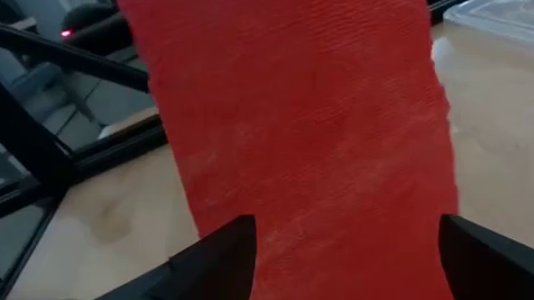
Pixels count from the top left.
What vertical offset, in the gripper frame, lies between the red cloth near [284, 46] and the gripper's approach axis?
51 mm up.
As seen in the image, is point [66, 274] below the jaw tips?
Yes.
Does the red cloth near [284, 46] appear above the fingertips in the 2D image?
Yes.
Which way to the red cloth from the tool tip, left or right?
Left.
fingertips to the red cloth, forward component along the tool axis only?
36 mm.
